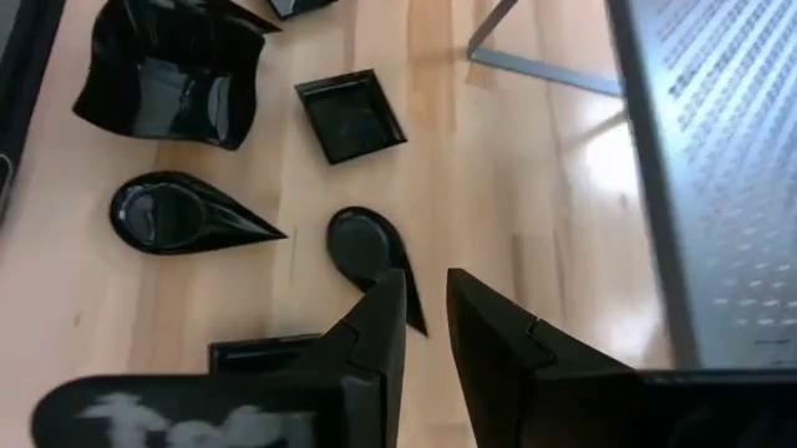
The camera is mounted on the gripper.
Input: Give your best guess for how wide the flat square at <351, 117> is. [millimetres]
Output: 59 mm
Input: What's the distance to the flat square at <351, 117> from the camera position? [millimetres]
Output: 287 mm
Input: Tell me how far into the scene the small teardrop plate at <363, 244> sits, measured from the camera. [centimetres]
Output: 26.7 cm
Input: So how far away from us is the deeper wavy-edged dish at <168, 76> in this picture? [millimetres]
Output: 249 mm
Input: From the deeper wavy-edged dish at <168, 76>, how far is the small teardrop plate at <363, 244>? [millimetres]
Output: 160 mm
